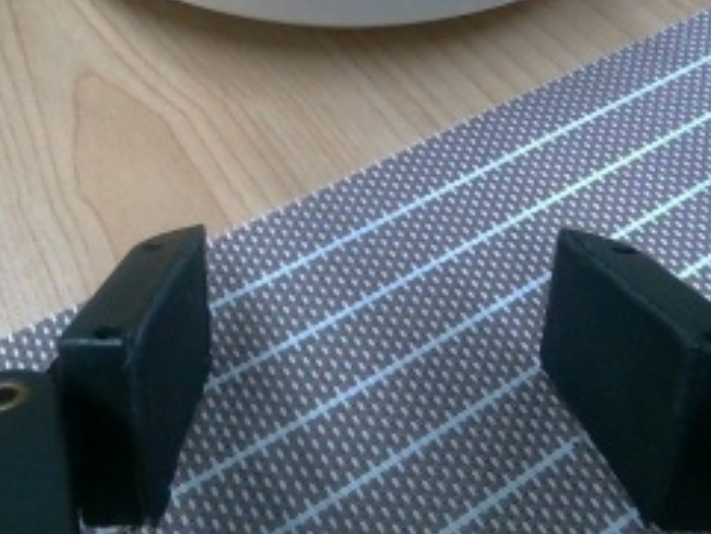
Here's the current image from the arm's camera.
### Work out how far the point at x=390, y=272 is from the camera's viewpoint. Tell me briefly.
0.119 m, roughly.

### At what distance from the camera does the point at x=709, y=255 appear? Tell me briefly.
I'd estimate 0.128 m.

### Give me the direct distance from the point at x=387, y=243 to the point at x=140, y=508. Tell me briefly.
The distance is about 0.069 m.

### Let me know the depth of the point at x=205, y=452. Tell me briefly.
The depth is 0.101 m.

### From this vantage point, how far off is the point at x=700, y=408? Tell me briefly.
About 0.068 m.

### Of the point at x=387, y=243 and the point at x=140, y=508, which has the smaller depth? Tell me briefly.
The nearer one is the point at x=140, y=508.

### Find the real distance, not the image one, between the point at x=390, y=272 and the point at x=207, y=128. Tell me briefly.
Roughly 0.050 m in a straight line.

